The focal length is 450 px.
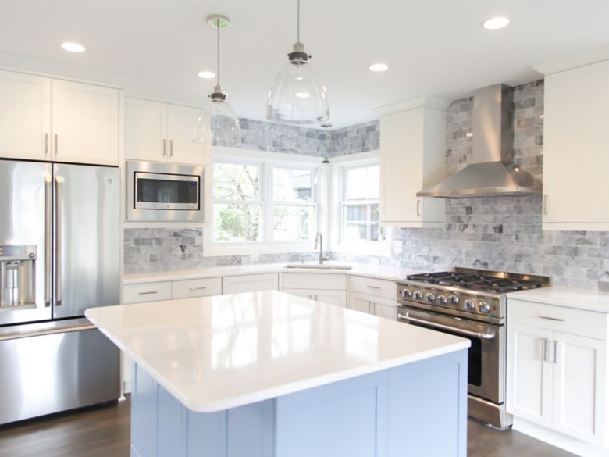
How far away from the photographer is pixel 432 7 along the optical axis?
230cm

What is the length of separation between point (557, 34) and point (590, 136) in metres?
0.72

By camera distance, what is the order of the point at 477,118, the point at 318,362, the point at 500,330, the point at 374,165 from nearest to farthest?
the point at 318,362
the point at 500,330
the point at 477,118
the point at 374,165

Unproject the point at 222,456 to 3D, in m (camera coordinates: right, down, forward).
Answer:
(-0.30, 0.83, 1.64)

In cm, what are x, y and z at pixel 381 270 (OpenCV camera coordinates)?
(75, 41, 438)

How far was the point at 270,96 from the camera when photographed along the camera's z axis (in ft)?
5.72

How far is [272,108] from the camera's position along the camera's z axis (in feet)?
5.71

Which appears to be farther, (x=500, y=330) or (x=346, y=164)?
(x=346, y=164)

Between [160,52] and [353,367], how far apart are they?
245 centimetres

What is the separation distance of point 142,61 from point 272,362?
2478 millimetres

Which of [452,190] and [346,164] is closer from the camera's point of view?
[452,190]

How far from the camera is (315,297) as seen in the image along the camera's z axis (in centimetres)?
443

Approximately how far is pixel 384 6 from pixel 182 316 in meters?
1.87

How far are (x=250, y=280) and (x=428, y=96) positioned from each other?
230cm

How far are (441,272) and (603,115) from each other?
1.78 meters

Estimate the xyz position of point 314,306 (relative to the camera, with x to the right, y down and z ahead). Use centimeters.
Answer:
(5, 44, 251)

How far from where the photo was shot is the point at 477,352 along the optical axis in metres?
3.21

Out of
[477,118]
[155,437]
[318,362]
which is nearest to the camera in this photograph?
[318,362]

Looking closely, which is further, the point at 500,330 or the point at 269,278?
the point at 269,278

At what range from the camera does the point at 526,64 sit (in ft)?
10.3

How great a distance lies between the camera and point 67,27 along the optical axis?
101 inches

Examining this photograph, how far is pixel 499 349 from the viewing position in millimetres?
3058

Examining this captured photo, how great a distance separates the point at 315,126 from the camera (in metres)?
5.14
